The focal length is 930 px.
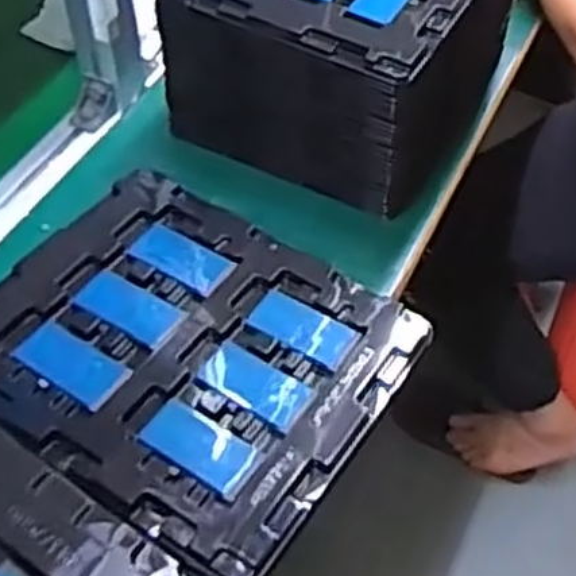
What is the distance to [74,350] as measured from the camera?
67.4cm

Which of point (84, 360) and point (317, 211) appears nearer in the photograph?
point (84, 360)

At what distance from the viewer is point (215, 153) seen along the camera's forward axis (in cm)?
81.7

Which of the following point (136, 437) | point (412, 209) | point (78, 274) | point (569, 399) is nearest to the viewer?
point (136, 437)

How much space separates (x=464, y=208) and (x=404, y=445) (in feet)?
1.257

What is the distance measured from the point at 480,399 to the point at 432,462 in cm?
11.9

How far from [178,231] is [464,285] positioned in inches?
29.03

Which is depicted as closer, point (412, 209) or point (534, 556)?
point (412, 209)

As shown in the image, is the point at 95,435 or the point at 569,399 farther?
the point at 569,399

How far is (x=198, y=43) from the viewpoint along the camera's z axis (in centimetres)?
73.6

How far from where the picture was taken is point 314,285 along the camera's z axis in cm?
70.1

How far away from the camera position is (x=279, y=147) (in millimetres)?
784

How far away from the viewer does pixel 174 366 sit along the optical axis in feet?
2.180

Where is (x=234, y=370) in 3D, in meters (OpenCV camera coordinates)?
(-0.035, 0.055, 0.662)

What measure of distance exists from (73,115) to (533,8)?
46.2 cm

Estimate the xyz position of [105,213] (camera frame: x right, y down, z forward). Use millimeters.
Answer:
(-138, -59, 744)

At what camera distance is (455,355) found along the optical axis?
143.6 cm

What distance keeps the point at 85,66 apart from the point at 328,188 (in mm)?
243

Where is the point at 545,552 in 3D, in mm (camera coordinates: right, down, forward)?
(385, 391, 1402)

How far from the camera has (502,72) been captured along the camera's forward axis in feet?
2.986

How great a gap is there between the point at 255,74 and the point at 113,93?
6.50 inches

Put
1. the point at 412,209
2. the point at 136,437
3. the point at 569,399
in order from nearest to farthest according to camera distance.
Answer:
the point at 136,437 < the point at 412,209 < the point at 569,399

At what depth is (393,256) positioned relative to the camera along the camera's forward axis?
759mm
